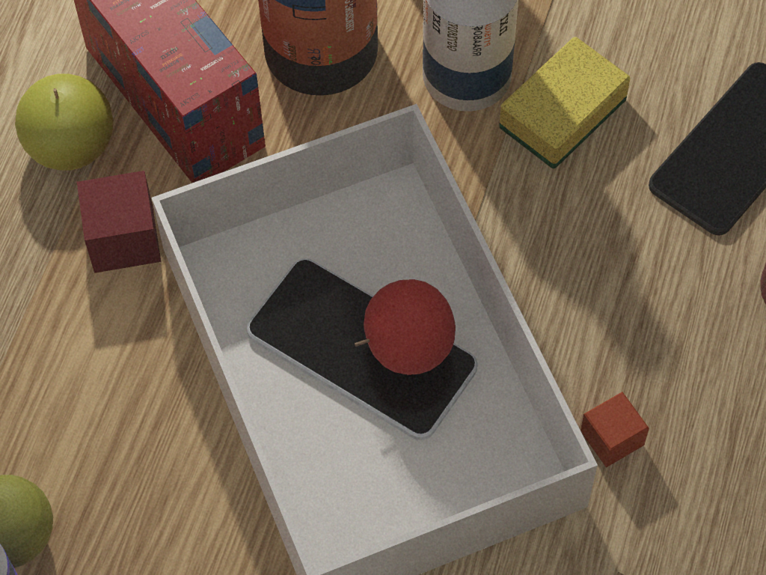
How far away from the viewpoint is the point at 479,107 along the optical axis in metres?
1.446

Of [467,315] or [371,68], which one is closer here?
[467,315]

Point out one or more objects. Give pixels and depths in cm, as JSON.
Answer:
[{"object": "block", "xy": [118, 221], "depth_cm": 135.1}]

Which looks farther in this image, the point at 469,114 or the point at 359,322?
the point at 469,114

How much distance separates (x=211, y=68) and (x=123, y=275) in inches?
6.47

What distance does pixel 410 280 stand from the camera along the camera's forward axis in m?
1.309

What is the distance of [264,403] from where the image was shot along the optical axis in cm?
133.5

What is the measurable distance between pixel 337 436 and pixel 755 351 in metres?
0.302

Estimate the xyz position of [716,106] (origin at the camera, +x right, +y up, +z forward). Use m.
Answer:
(0.251, 0.136, 1.440)

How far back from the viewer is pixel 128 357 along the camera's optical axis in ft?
4.449

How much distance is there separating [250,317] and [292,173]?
0.353ft

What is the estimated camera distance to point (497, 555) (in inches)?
50.65

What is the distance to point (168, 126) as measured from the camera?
54.50 inches

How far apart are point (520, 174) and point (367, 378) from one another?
0.676ft

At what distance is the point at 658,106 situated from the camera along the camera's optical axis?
1.451m

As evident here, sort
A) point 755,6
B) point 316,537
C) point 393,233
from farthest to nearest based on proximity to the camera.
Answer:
point 755,6, point 393,233, point 316,537

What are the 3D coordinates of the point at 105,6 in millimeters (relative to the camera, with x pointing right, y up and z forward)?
(-199, 202, 1376)

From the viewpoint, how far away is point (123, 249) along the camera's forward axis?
1366 mm
